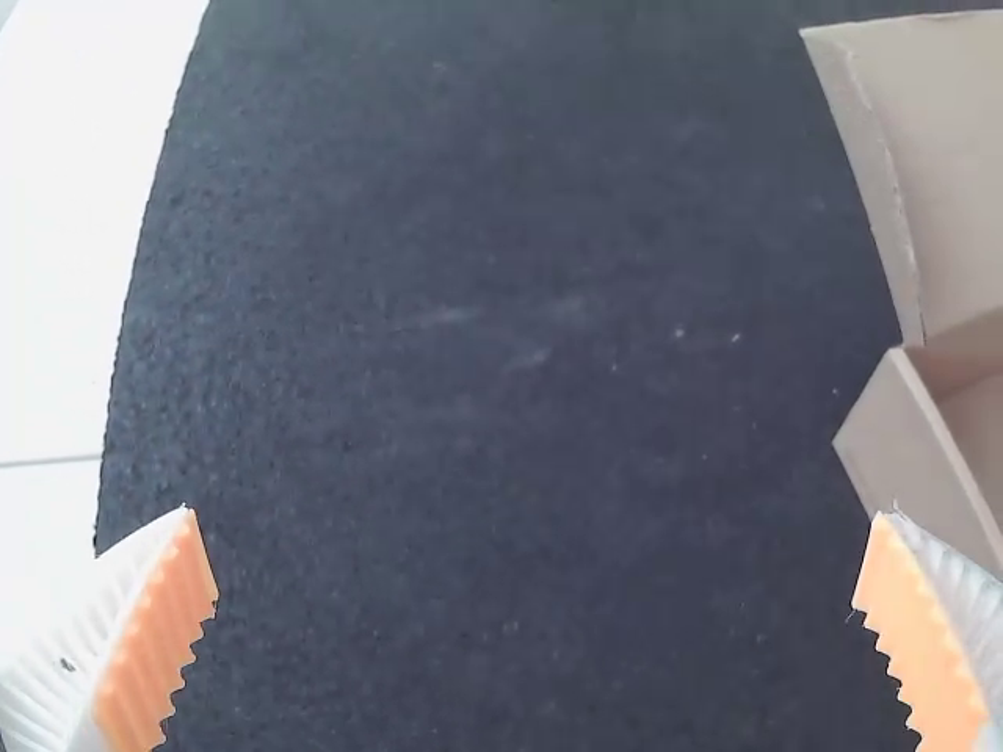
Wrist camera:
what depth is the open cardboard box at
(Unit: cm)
29 centimetres
